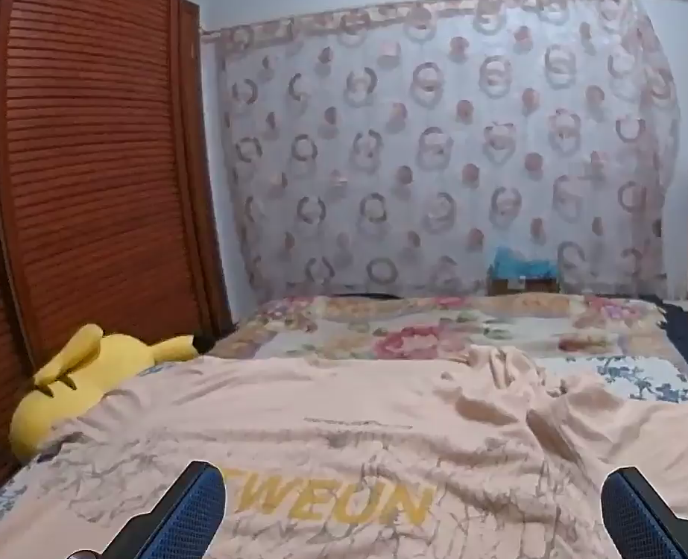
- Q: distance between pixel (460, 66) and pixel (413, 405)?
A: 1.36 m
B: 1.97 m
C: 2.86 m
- B
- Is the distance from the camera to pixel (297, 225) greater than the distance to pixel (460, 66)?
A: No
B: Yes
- B
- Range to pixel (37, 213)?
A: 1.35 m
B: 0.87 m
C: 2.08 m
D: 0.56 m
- B
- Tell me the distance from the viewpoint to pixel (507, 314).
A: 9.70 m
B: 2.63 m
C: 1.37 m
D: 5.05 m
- C
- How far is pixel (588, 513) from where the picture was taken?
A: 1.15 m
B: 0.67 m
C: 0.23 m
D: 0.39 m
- C
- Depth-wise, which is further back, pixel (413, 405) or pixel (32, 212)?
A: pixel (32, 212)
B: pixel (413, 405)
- A
